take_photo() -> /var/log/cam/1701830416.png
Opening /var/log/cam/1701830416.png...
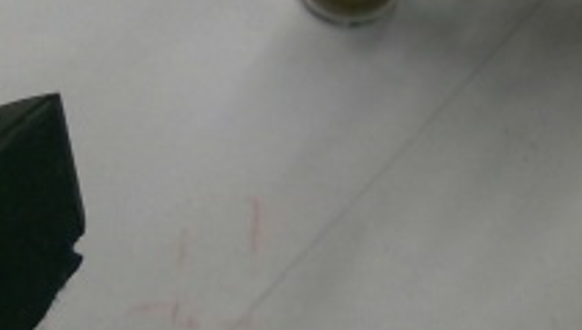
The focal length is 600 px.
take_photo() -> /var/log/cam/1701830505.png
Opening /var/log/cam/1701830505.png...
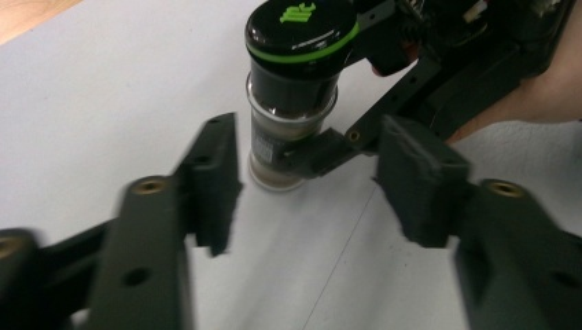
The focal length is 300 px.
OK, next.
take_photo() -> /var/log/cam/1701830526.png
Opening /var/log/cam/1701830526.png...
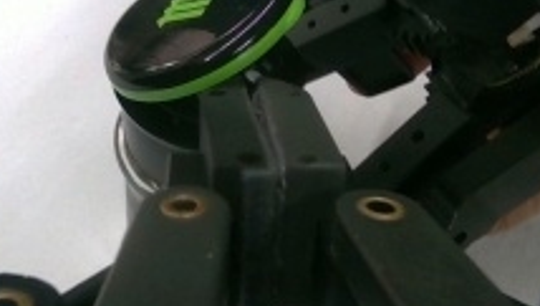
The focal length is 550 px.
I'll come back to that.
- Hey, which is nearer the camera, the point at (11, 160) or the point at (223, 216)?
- Comparing the point at (11, 160) with the point at (223, 216), the nearer to the camera is the point at (223, 216).
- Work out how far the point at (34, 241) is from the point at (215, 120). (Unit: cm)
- The Euclidean distance from the point at (34, 241) to the point at (215, 120) measures 12.6 cm.
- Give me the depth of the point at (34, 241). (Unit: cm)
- The point at (34, 241) has a depth from the camera of 19.1 cm.
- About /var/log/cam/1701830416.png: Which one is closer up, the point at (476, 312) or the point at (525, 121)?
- Of the point at (476, 312) and the point at (525, 121), the camera is closer to the point at (476, 312).
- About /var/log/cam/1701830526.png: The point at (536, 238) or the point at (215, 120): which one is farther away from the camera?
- Between the point at (215, 120) and the point at (536, 238), the one that lies farther from the camera is the point at (536, 238).
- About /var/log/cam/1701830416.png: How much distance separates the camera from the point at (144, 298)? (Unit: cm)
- The depth of the point at (144, 298) is 18.3 cm.
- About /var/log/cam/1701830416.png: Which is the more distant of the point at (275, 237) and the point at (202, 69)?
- Of the point at (275, 237) and the point at (202, 69), the camera is farther from the point at (202, 69).
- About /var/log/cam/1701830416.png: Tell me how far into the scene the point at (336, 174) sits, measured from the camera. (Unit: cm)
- The depth of the point at (336, 174) is 20.8 cm.
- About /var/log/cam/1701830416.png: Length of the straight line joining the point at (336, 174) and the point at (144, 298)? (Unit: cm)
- distance from the point at (336, 174) to the point at (144, 298) is roughly 7.5 cm
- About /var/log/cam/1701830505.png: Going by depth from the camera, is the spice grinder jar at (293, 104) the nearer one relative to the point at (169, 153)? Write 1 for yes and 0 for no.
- 1
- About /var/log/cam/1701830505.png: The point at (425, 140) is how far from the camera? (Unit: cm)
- By my estimate, the point at (425, 140) is 8.9 cm from the camera.
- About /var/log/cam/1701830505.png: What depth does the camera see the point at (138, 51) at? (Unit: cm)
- By my estimate, the point at (138, 51) is 24.3 cm from the camera.
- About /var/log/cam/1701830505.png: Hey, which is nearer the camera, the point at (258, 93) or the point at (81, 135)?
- Between the point at (81, 135) and the point at (258, 93), the nearer to the camera turns out to be the point at (258, 93).
